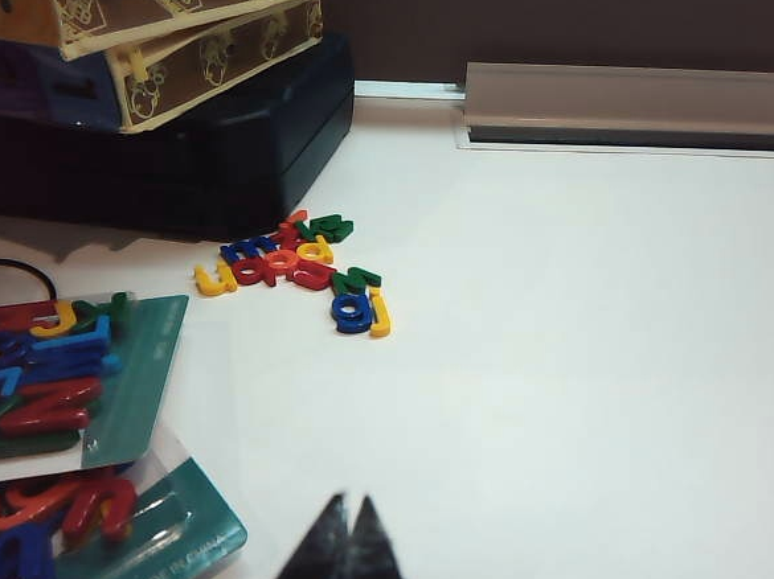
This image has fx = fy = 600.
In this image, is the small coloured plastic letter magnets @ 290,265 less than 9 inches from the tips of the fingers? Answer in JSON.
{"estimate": false}

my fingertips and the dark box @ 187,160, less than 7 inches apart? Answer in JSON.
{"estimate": false}

